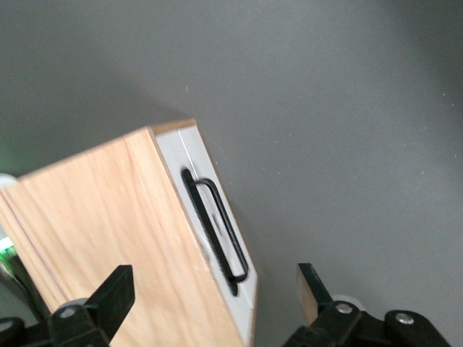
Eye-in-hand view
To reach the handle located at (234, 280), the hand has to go right.
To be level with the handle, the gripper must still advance 24.8 cm.
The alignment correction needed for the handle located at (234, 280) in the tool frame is 1.0 cm to the right and 11.6 cm down.
